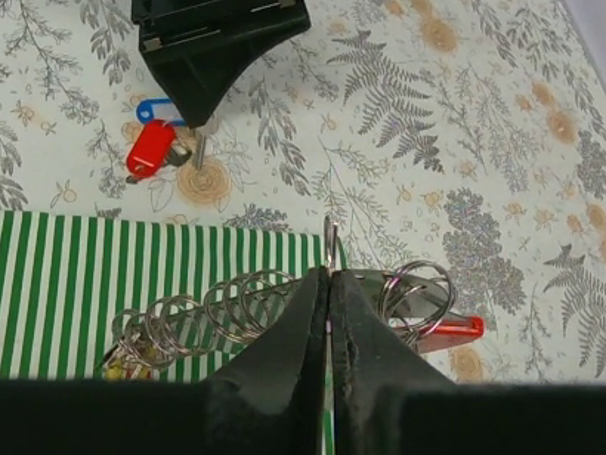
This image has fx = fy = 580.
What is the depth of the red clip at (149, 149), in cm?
41.4
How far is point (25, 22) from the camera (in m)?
0.40
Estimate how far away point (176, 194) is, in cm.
40.7
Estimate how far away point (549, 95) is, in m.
0.65
